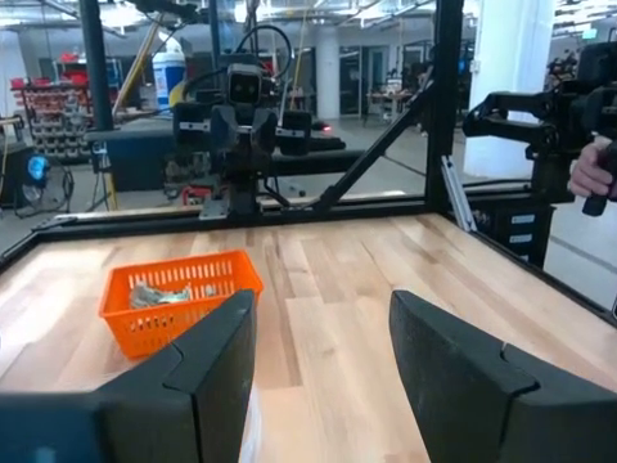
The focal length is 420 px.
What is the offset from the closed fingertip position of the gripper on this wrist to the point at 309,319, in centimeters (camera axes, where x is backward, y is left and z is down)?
(-30.9, 0.4, 6.8)

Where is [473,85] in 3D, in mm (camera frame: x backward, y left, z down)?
(-3510, -1360, -1205)

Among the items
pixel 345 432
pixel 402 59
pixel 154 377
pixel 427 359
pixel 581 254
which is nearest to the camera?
pixel 154 377

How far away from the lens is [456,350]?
0.243 ft

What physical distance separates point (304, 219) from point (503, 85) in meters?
3.203

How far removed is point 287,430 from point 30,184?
3.775 m

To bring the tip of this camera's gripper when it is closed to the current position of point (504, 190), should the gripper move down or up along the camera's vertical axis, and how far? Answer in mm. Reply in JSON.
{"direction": "up", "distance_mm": 103}

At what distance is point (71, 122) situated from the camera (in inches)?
135.22

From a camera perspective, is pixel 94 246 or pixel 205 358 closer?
pixel 205 358

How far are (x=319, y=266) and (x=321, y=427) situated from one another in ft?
0.856

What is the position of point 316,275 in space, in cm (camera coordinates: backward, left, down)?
(-51.1, -1.0, 5.4)

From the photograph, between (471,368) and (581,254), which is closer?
(471,368)

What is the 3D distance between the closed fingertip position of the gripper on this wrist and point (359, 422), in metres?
0.220

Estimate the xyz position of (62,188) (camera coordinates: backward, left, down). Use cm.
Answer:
(-342.6, 209.9, -36.7)

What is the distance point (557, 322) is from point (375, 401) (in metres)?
0.233

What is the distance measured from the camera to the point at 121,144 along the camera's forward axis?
3.366 ft

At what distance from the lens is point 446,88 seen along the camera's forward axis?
737 millimetres

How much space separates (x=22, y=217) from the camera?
10.231 ft

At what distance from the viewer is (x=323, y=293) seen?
1.541 ft

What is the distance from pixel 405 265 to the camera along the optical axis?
0.542 meters

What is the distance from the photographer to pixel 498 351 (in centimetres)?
7.3

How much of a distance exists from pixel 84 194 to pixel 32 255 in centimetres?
312.0

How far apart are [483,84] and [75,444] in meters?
3.866

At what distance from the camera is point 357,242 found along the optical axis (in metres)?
0.617

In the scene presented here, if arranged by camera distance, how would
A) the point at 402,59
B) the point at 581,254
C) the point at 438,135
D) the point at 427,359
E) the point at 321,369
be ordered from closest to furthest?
the point at 427,359 → the point at 321,369 → the point at 438,135 → the point at 581,254 → the point at 402,59

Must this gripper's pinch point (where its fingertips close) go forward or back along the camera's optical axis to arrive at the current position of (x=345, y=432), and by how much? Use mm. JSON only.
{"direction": "forward", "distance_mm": 176}

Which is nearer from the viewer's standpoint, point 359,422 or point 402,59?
point 359,422
